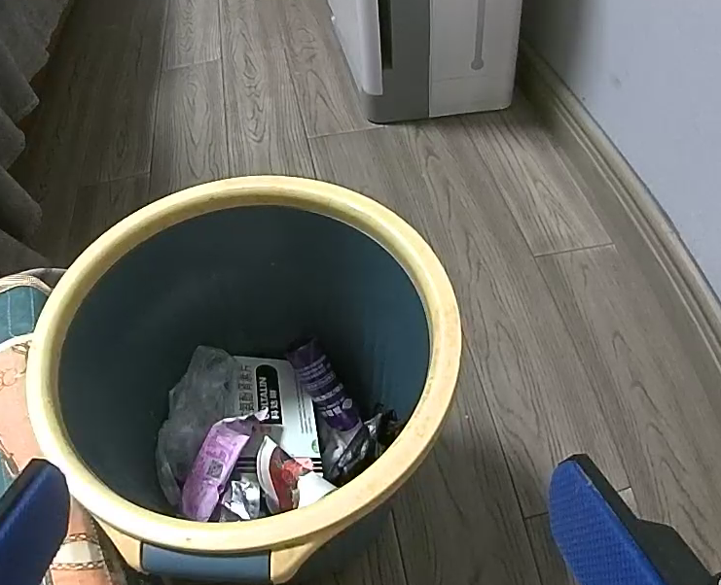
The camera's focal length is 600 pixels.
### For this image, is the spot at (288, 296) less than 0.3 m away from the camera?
No

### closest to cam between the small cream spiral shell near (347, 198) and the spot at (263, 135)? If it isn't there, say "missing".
missing

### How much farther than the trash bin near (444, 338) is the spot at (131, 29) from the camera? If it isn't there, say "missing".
0.843 m

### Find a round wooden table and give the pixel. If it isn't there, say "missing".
missing

